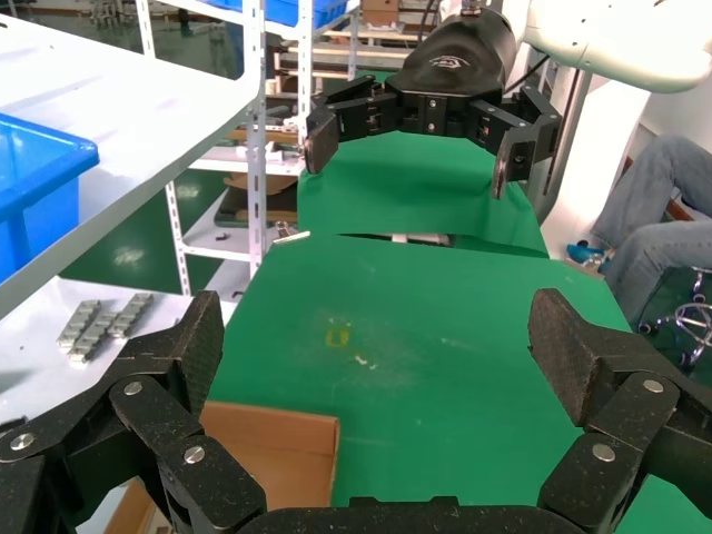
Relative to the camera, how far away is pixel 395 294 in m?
0.803

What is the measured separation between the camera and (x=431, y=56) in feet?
1.124

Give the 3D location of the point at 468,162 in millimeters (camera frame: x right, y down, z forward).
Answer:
(335, -310, 1456)

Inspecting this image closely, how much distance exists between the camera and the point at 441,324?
2.446 ft

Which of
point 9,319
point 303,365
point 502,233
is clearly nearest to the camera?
point 303,365

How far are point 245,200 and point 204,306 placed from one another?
6.295 ft

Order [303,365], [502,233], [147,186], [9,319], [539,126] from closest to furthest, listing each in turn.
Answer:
1. [539,126]
2. [147,186]
3. [303,365]
4. [9,319]
5. [502,233]

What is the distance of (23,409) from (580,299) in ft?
2.943

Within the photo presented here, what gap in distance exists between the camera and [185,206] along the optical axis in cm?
258.3

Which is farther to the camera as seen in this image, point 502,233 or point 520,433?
point 502,233

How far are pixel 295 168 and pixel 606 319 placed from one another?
3.294 feet

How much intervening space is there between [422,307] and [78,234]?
1.737 feet

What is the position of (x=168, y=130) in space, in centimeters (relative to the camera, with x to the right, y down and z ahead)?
(-22.4, -16.3, 57.3)

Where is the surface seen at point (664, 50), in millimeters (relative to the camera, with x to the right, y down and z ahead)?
(325, -228, 519)

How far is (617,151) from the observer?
168.8cm

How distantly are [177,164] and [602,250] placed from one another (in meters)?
1.758

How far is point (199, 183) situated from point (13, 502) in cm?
295.9

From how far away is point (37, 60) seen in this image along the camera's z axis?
683 mm

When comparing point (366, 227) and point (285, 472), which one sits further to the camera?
point (366, 227)

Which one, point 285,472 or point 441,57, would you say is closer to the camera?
point 441,57

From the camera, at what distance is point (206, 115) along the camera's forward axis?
24.78 inches

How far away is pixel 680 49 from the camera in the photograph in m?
0.515

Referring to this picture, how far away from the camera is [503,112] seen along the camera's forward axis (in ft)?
0.945
